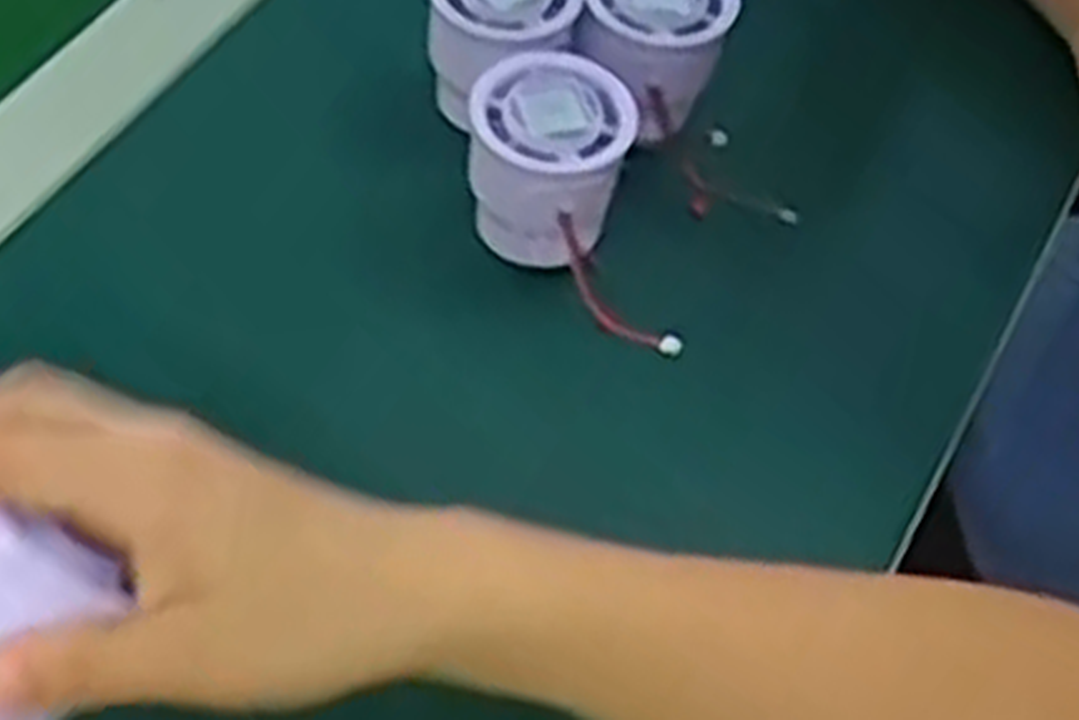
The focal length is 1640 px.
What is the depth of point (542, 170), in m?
0.512
